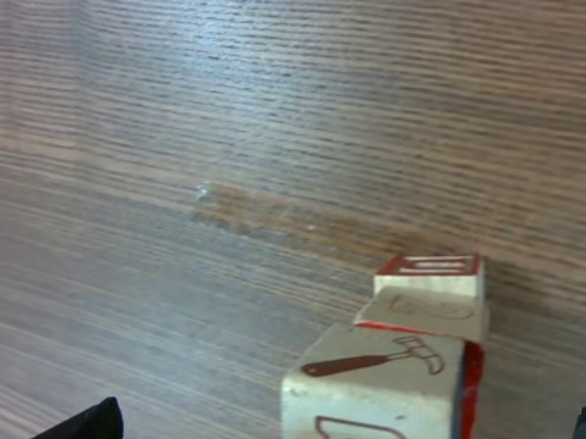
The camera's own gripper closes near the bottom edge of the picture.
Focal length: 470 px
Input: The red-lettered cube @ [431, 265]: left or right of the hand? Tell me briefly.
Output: From what I can see, right.
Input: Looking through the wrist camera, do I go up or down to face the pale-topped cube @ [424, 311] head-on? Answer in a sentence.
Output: Shift up.
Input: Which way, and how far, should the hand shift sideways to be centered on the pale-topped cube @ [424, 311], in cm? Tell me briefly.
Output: 1.9 cm right to line up with the pale-topped cube @ [424, 311].
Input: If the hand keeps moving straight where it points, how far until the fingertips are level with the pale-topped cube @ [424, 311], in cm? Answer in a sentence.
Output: That'd be 2.8 cm.
